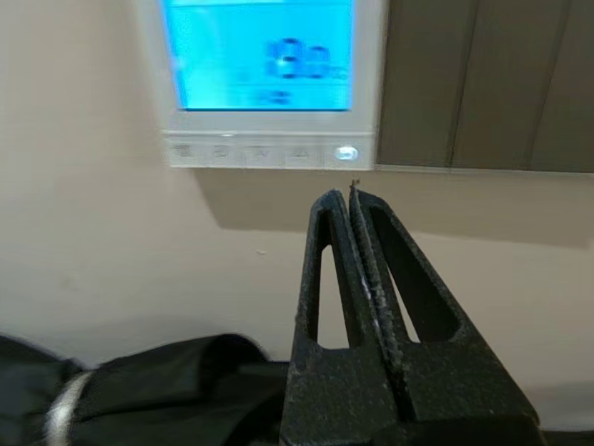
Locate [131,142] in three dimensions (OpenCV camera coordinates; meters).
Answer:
(-0.076, -0.037, 0.207)

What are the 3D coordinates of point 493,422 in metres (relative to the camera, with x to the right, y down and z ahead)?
(0.029, 0.029, 0.067)

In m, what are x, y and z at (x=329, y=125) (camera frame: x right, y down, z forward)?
(0.012, -0.037, 0.176)

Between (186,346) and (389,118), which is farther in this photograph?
(186,346)

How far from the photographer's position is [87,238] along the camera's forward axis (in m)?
0.244

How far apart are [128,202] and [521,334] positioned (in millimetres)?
222

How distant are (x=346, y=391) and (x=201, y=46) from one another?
133mm

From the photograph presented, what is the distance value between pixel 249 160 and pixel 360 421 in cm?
13.3

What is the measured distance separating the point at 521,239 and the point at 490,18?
0.360 ft

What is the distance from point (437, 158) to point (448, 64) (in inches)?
1.44

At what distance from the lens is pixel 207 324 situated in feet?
0.904

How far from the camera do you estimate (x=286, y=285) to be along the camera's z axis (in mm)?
251

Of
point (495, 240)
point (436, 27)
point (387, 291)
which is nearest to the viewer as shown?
point (387, 291)

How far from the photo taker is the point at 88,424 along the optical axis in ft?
0.781

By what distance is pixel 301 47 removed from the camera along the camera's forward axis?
160mm

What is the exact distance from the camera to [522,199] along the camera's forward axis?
205 millimetres

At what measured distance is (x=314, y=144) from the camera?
181mm

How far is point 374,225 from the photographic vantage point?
0.114 m

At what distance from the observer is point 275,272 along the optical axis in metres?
0.246

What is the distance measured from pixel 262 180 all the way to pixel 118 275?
0.110 meters

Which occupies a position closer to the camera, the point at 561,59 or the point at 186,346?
the point at 561,59

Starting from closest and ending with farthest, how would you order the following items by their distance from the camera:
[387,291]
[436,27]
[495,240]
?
1. [387,291]
2. [436,27]
3. [495,240]

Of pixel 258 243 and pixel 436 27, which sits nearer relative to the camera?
pixel 436 27
